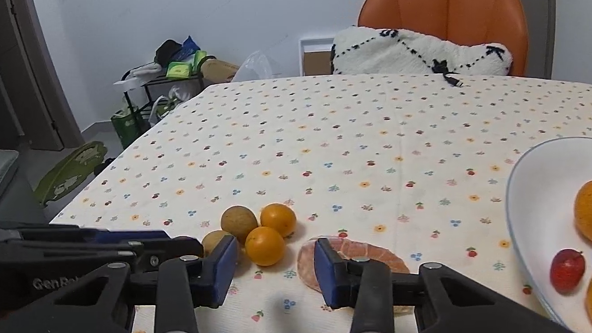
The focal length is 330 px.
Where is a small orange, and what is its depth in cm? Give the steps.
Position in the image: (264, 242)
Endpoints: (252, 230), (276, 262)
Apparent span = √((276 − 252)² + (262 − 230)²) = 40 px
Actual span ≈ 2.5 cm
Depth = focal length × actual span ÷ apparent span = 330 × 2.5 ÷ 40 = 20.6 cm
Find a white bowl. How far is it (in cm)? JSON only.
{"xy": [546, 178], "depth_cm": 18.1}
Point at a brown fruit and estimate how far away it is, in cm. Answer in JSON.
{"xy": [239, 220], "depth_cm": 22.3}
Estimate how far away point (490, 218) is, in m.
0.20
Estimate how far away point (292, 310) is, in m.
0.18
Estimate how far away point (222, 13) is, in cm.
171.5
